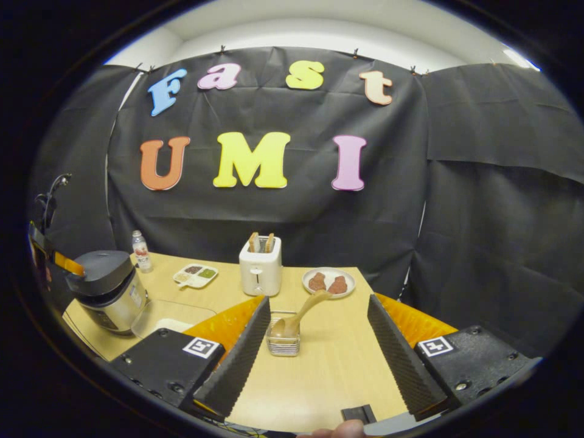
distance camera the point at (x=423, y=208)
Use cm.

92.8 cm.

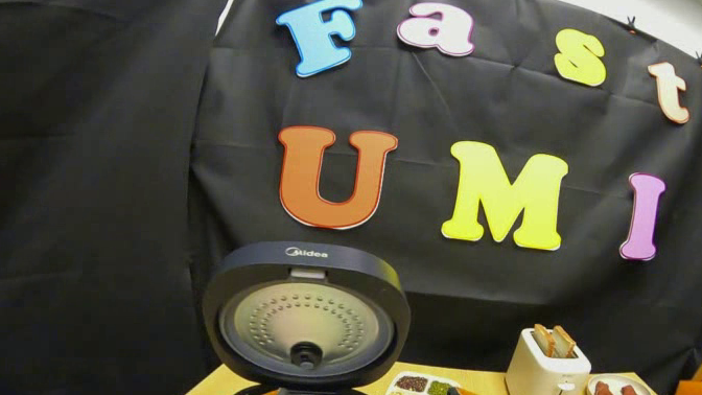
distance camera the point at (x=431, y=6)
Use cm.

84.7 cm.

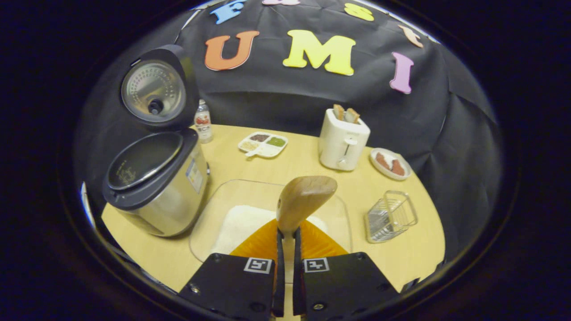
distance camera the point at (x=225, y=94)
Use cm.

62.3 cm.

